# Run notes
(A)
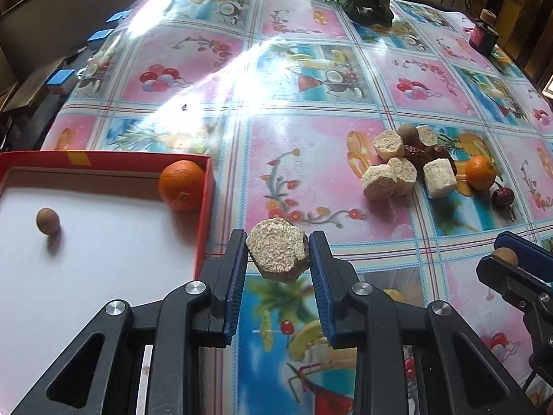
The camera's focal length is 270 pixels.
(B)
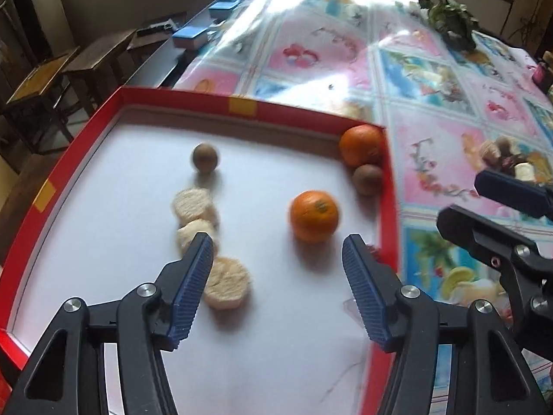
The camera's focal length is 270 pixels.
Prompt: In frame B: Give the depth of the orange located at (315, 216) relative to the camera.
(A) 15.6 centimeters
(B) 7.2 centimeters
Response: A

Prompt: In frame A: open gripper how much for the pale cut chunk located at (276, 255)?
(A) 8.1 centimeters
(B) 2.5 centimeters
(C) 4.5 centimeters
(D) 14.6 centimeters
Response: B

